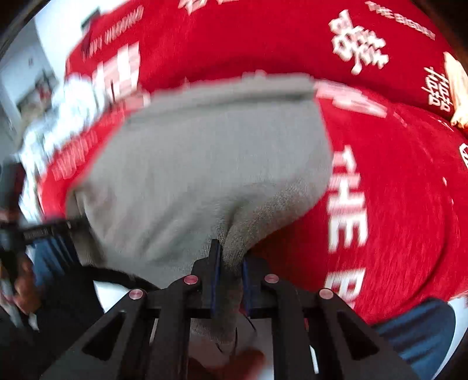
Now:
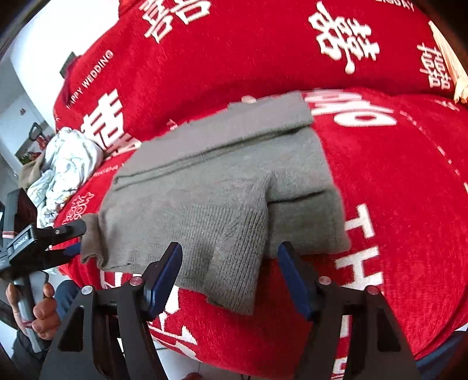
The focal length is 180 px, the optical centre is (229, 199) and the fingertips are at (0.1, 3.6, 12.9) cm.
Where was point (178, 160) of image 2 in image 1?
[191, 106]
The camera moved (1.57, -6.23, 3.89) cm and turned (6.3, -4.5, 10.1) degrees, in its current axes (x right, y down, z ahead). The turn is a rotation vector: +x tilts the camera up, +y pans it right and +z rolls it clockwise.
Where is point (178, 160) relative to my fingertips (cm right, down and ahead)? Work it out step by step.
Same point in image 1: (191, 106)
Lens distortion: too large to triangulate
Depth by eye ~ 26.5 cm
Right of the camera ~ -7.8 cm
Down from the camera ~ -6.1 cm
Offset = (right, down, depth) - fingertips = (-7.8, -6.1, 26.5) - (0.1, 3.6, 12.9) = (-7.9, -9.7, 13.6) cm
Would closing now pinch that exact spot? no
